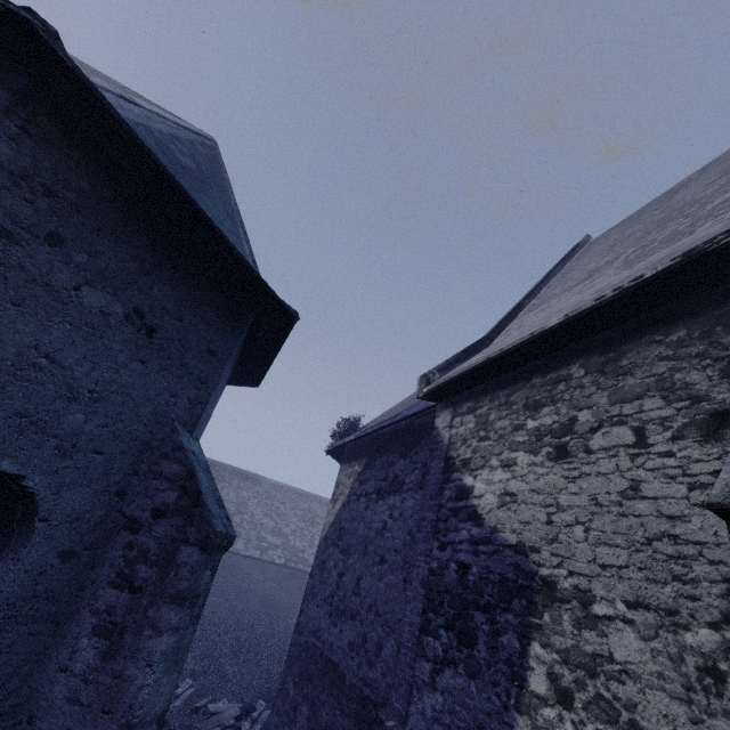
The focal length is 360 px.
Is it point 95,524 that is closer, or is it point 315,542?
point 95,524

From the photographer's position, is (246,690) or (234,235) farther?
(246,690)

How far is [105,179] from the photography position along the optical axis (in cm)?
399

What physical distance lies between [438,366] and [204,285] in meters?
4.02

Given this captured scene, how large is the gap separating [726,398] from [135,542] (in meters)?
5.53

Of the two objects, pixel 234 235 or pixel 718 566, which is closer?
pixel 718 566

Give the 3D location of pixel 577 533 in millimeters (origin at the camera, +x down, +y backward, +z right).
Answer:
(1495, -3244, 1891)

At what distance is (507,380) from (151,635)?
4.90 metres

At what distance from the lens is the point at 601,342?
3.85 meters

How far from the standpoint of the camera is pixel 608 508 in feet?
10.2

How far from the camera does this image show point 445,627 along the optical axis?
13.6 feet

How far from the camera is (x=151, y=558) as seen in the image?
3863 millimetres

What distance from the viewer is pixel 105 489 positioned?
3949 mm

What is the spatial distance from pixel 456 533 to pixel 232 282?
15.4ft

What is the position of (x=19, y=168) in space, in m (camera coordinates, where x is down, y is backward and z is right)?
(-1.81, -3.36, -3.17)

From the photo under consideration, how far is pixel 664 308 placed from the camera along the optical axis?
3.38 m

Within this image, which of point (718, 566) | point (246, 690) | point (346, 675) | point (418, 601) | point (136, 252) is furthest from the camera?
point (246, 690)

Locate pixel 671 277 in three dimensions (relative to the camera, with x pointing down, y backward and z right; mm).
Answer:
(-741, -3100, 2601)

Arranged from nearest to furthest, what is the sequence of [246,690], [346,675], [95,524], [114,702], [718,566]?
[718,566]
[114,702]
[95,524]
[346,675]
[246,690]

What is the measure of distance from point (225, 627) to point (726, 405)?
64.6ft

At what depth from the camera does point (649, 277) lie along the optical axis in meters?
3.17

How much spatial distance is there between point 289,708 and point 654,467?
366 inches

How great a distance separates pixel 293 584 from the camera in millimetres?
26750
